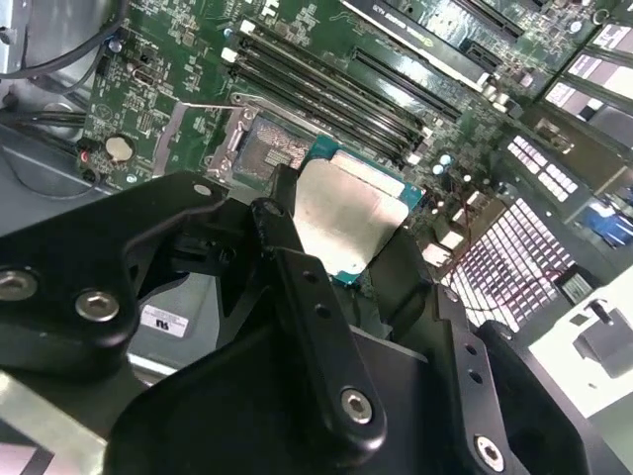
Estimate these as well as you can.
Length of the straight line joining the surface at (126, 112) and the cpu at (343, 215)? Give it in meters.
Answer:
0.227 metres
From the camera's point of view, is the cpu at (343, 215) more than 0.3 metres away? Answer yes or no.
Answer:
no
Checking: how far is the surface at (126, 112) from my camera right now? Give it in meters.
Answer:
0.293 metres
